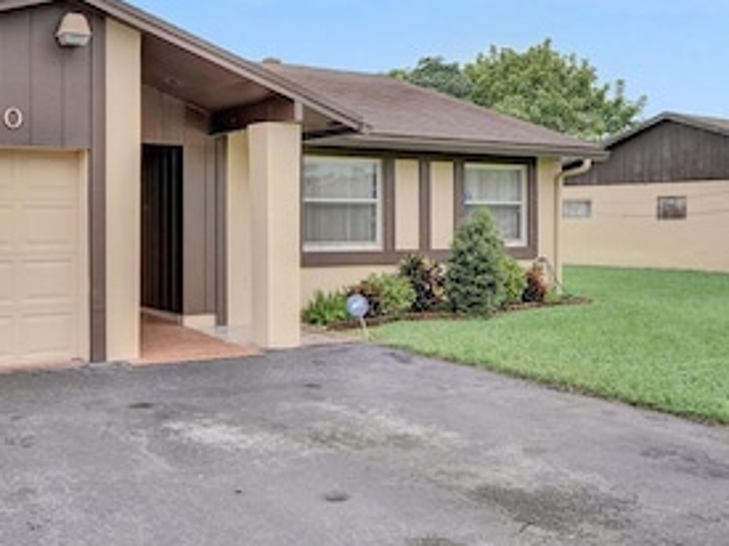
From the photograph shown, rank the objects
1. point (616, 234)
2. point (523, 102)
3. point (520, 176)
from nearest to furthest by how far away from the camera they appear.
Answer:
1. point (520, 176)
2. point (616, 234)
3. point (523, 102)

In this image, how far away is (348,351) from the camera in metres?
9.98

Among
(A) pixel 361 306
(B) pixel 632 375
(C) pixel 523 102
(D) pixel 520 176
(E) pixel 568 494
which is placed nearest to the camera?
(E) pixel 568 494

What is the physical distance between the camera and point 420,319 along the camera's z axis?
12673mm

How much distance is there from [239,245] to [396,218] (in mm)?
2914

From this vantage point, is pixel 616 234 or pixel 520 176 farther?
pixel 616 234

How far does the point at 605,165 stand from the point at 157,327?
18.1m

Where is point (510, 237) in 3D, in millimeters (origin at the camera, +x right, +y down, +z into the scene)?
(2539, -652, 14925)

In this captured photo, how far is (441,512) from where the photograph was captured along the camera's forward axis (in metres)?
4.72

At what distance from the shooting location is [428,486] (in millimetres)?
5175

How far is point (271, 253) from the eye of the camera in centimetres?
984

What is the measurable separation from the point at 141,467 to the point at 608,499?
2.83 m

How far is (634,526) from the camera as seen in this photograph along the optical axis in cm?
459

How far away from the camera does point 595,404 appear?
24.4ft

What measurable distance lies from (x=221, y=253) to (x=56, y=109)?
385 centimetres

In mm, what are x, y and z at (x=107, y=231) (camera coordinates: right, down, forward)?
(-2631, -429, 8518)

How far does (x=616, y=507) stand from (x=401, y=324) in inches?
284

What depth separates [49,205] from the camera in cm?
852

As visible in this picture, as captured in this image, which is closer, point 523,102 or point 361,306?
point 361,306

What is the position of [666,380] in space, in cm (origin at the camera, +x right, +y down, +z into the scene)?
(286, 100, 824)

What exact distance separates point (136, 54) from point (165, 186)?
3671 mm

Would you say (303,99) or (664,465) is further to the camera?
(303,99)

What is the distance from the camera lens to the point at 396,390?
7882mm
